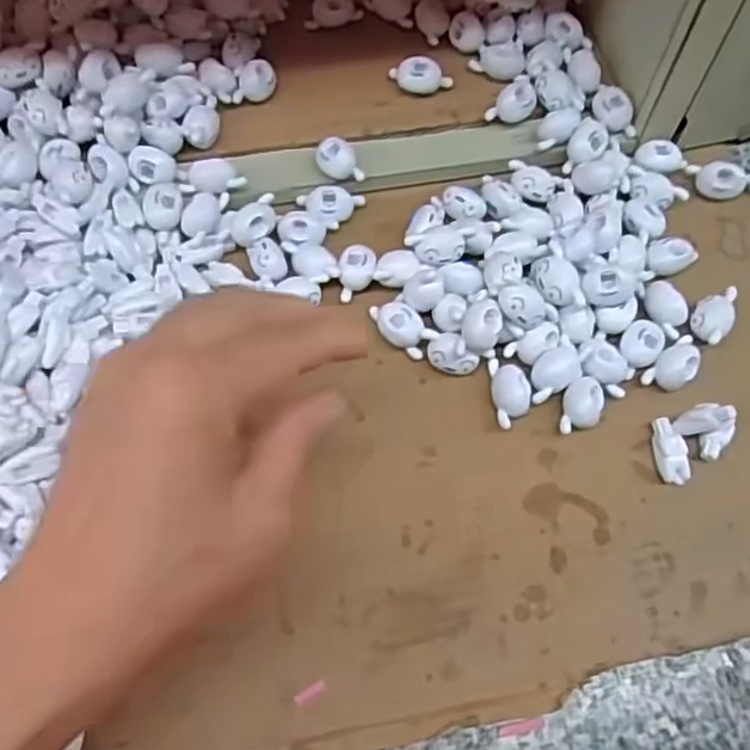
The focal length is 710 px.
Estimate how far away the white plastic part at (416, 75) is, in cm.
38.5
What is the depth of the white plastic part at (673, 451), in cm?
31.2
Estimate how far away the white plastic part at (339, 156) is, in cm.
36.2
